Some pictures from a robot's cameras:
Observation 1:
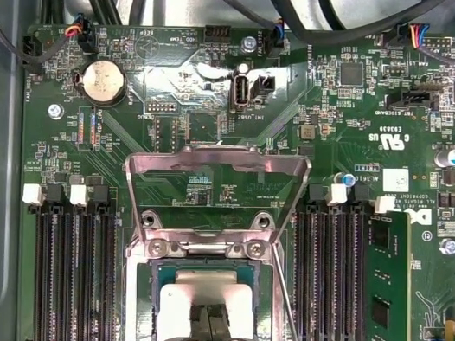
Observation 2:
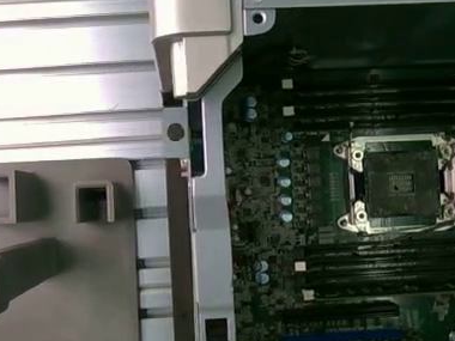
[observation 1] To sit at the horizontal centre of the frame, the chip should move left.
